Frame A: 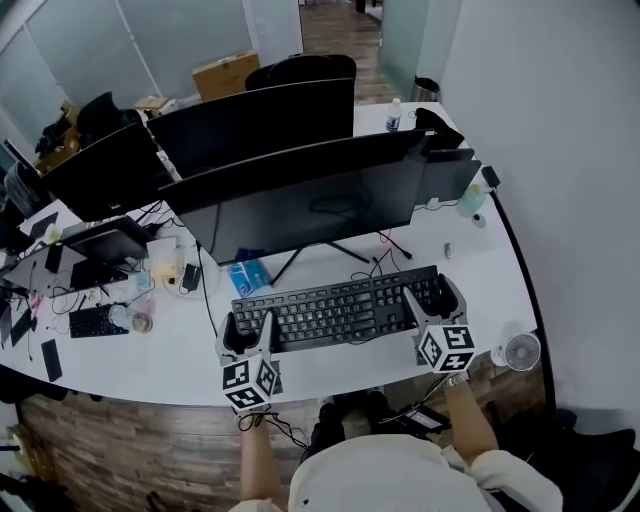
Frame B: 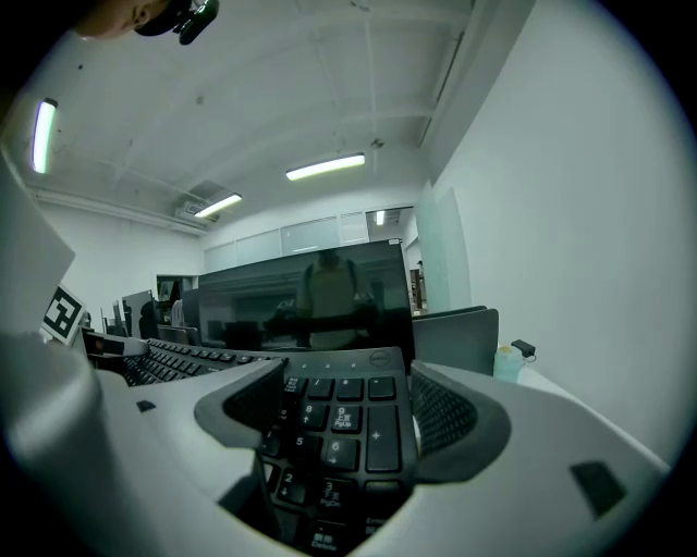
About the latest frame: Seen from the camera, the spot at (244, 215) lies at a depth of 308 cm.
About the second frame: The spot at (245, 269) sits 39 cm from the camera.
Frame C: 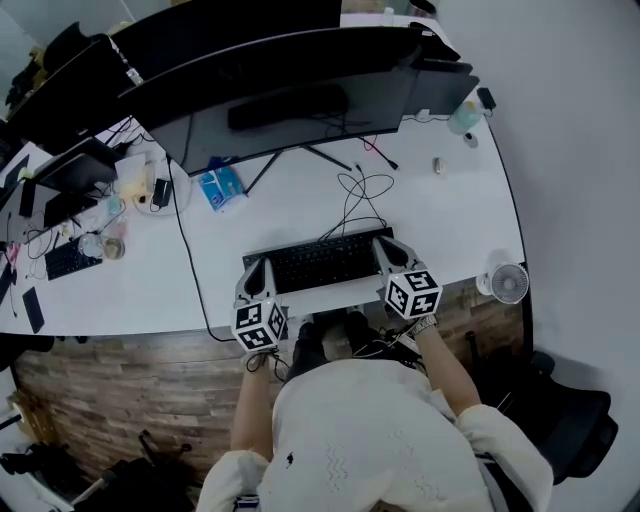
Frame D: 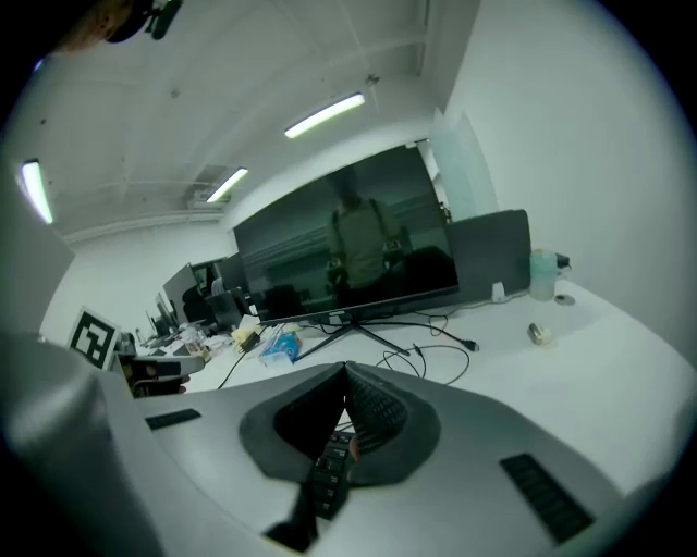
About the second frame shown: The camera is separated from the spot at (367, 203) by 276 cm.
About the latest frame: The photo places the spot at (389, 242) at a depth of 36 cm.
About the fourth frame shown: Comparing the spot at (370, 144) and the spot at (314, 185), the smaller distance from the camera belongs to the spot at (314, 185).
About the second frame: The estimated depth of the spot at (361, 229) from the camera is 280 cm.
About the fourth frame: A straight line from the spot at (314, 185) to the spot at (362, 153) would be 273 cm long.
